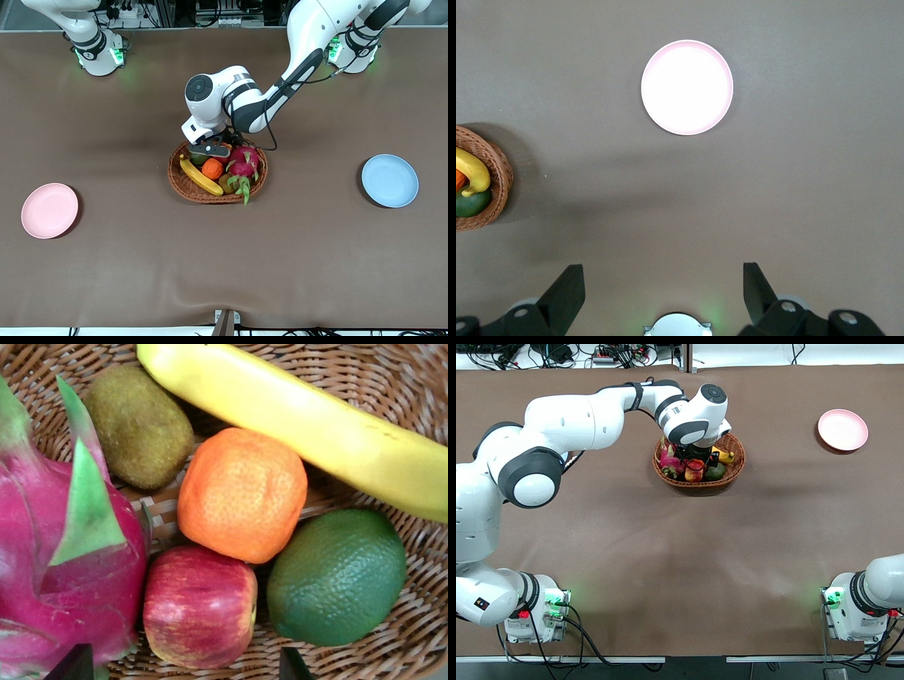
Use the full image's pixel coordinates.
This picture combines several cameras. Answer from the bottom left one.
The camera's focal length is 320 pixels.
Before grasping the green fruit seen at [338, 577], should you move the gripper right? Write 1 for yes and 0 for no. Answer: 1
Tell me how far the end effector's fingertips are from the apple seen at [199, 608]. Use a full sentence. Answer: The gap between the jaw tips and the apple seen at [199, 608] is about 0.030 m.
